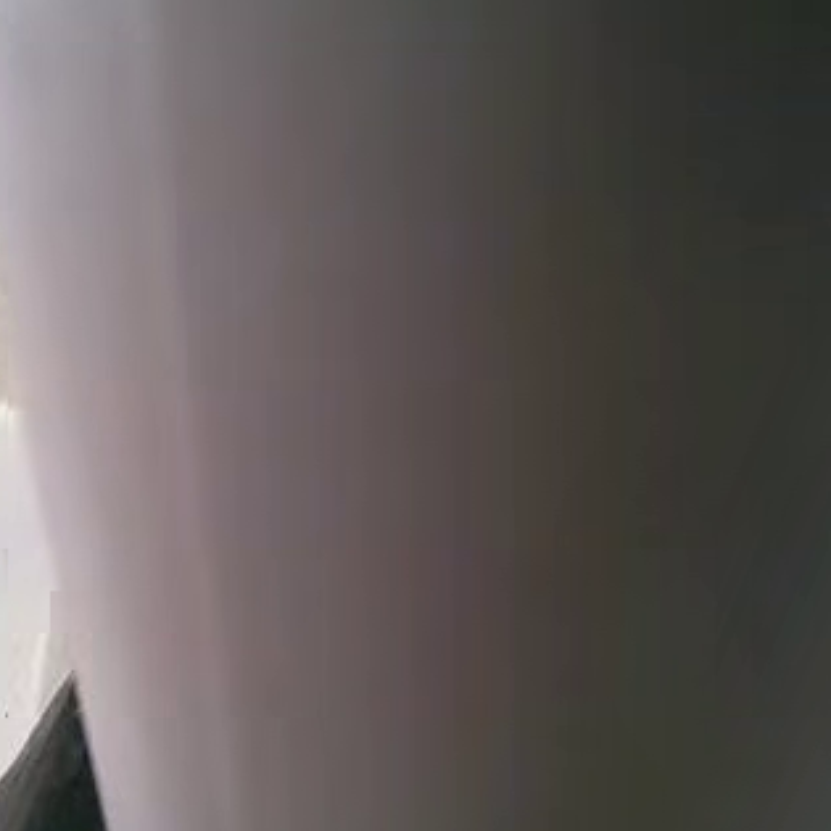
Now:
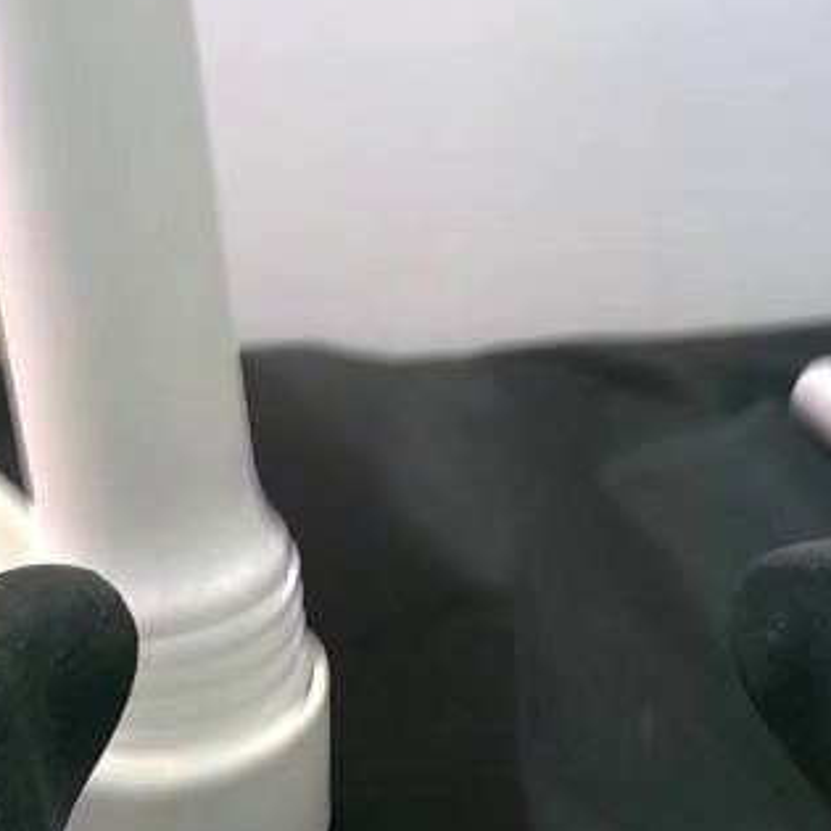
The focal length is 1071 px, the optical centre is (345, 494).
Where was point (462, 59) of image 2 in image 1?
out of view
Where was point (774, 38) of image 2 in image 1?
out of view
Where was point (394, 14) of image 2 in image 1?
out of view
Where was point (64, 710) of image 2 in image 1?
on the gripper
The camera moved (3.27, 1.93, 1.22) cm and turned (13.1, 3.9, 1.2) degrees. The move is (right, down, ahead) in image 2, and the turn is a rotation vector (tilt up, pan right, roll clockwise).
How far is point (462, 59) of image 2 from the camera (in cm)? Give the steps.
Same point in image 1: out of view, so can't triangulate
Estimated depth ≈ 47.0 cm
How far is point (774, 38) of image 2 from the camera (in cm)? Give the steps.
Same point in image 1: out of view, so can't triangulate
Estimated depth ≈ 45.9 cm
